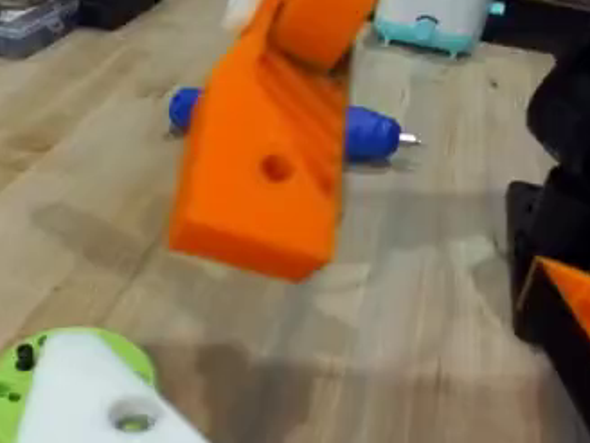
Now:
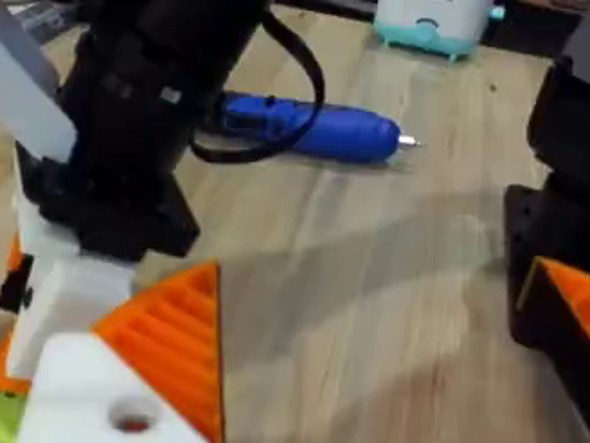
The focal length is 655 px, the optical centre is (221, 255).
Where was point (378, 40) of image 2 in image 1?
[378, 38]
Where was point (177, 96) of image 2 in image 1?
moved
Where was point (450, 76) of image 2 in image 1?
[451, 73]
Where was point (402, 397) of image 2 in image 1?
[405, 396]
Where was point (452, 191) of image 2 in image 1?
[454, 189]
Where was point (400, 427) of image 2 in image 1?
[404, 426]
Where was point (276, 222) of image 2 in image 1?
hidden
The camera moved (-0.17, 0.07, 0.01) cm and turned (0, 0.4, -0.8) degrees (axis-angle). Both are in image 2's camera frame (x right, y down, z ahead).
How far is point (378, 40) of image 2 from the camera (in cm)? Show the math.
Same point in image 1: (378, 38)
Lens distortion: small
With the camera's turn undone = (378, 38) rotated by (0, -0.4, 0.8) degrees = (376, 41)
Shift in x = 376 - 378 = -2 px, too small to triangulate
Depth ≈ 84.9 cm
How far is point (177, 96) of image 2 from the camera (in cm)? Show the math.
Same point in image 1: it moved, so can't triangulate
Depth ≈ 24.6 cm
